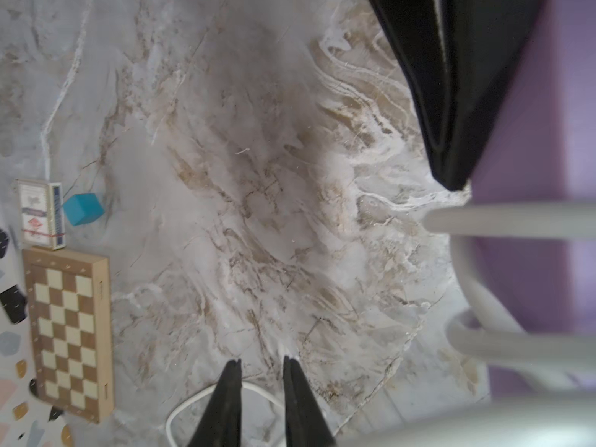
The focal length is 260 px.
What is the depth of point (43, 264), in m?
0.35
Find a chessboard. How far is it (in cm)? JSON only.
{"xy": [68, 337], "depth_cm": 36.6}
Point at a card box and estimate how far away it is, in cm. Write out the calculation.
Position in the image: (38, 215)
Endpoints: (37, 181), (43, 247)
Size in the image = √((43 - 37)² + (247 - 181)²) = 66 px
Physical size ≈ 8.7 cm
Distance from the camera = focal length × physical size / size in the image = 260 × 8.7 / 66 = 34.3 cm
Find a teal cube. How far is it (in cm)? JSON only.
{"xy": [83, 209], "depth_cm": 32.6}
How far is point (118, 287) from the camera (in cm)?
36.8
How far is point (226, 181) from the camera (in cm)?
30.1
